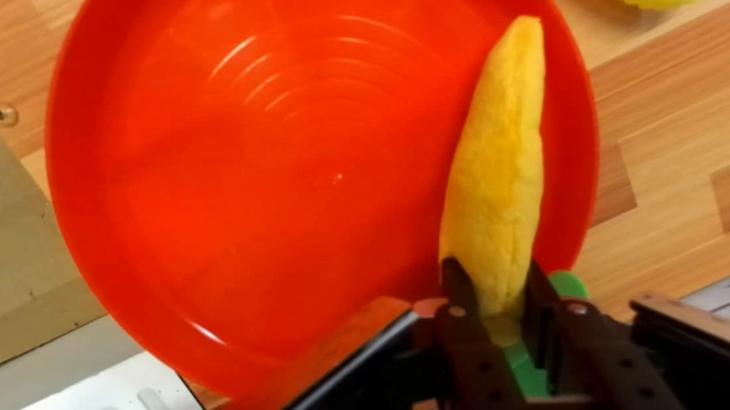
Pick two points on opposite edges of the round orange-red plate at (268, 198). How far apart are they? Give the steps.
Actual size ≈ 18.9 cm
Edges: (52, 199), (594, 199)
Size in the image = 594 - 52 = 542 px
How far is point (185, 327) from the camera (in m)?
0.198
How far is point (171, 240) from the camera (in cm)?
19.0
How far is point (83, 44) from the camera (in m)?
0.153
